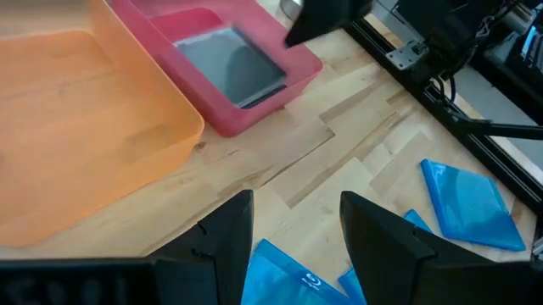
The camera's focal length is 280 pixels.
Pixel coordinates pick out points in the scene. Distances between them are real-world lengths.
range pixel (x=474, y=184) to pixel (x=289, y=148) - 15.7 inches.
estimated 3D distance, pixel (x=47, y=142) to pixel (x=15, y=67) - 4.2 inches.
pixel (x=149, y=149) camera distance - 13.0 inches.
pixel (x=15, y=67) distance from viewpoint - 12.1 inches.
nearest pick (pixel (x=289, y=148), pixel (x=493, y=67)) - Pixel (x=289, y=148).
pixel (x=501, y=219)/pixel (x=47, y=142) closer to camera - Pixel (x=47, y=142).
pixel (x=501, y=219) distance from pixel (x=149, y=149) - 24.6 inches.
camera-to-pixel (x=474, y=184) distance - 21.6 inches.
